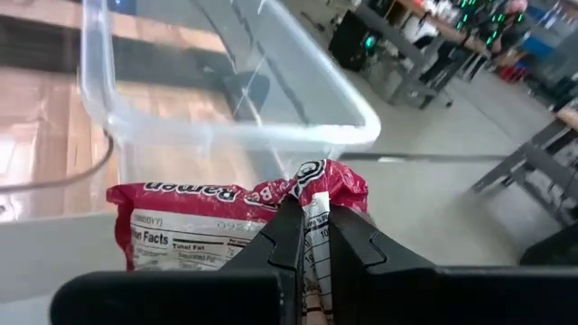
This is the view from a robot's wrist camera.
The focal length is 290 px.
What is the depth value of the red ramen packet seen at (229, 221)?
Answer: It's 10.7 cm away.
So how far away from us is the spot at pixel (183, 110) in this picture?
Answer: 36.9 cm.
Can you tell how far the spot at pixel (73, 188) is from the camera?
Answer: Maybe 24.4 cm.
